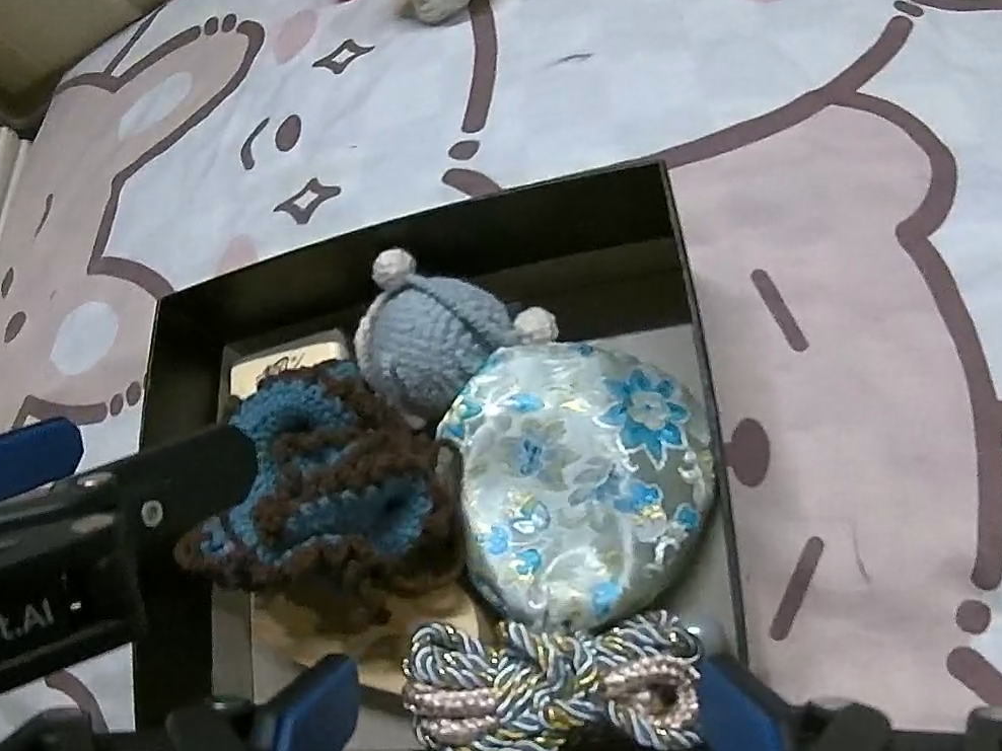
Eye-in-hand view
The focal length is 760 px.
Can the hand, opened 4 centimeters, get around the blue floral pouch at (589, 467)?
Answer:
no
